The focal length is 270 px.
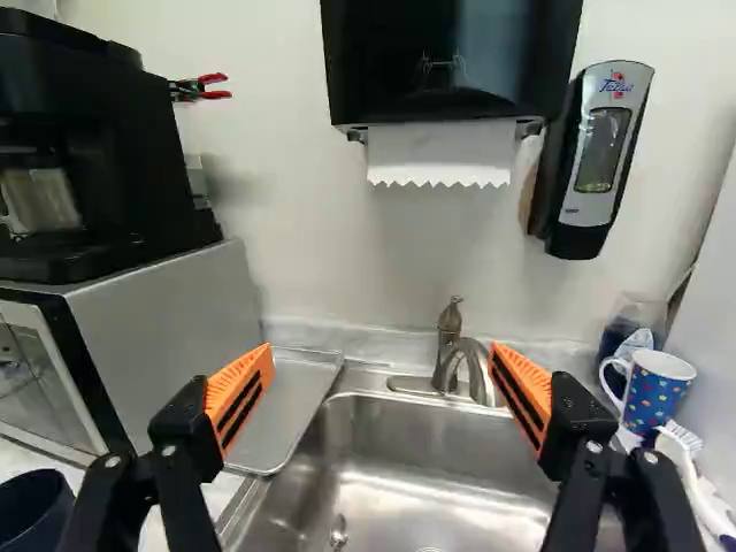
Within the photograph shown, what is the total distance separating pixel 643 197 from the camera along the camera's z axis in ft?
1.646

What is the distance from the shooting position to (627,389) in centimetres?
50.1

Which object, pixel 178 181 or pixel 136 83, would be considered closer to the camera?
pixel 136 83

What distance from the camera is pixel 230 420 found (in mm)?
133

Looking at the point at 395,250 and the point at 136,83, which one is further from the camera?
the point at 395,250

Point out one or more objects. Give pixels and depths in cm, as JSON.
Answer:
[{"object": "tray", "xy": [290, 406], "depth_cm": 58.1}, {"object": "spotted mug", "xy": [658, 389], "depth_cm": 45.2}]

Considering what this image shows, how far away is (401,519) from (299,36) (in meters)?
0.984

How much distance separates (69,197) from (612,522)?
41.27 inches

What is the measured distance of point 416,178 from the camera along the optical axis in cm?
39.7

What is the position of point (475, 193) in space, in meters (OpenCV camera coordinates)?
(0.200, -0.194, 0.562)

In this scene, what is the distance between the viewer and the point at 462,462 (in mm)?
597

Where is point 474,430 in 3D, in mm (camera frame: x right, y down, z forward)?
(202, 300, 576)

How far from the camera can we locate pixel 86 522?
0.080 metres

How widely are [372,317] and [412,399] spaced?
0.222m

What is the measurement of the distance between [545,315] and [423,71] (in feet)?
1.796

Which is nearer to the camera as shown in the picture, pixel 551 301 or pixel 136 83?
pixel 136 83

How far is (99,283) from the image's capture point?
1.194 ft

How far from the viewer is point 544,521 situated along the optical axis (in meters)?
0.544
